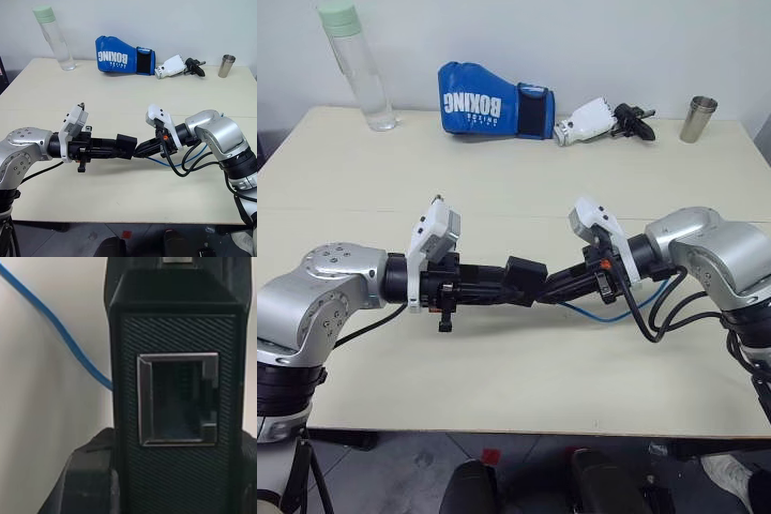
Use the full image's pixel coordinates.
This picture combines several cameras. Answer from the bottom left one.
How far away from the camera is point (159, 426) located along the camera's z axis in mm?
79

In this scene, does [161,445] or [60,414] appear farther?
[60,414]

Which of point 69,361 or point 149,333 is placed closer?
point 149,333

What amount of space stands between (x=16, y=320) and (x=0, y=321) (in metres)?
0.010

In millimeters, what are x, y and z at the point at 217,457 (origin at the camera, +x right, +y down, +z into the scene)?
(13, 11, 79)

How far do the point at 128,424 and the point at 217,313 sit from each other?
0.021 meters

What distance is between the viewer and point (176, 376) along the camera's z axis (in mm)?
79

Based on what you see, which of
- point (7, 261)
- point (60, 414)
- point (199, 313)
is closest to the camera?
point (199, 313)

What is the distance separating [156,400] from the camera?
7.9 cm

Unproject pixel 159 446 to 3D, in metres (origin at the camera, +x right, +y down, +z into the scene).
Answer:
(0.005, 0.009, 0.079)

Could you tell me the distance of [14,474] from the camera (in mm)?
251

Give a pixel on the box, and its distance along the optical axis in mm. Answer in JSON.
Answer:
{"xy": [179, 389], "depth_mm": 79}

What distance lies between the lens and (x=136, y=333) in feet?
0.260

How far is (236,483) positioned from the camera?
0.080 m

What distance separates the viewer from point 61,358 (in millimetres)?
319

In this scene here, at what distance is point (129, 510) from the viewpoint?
0.082m
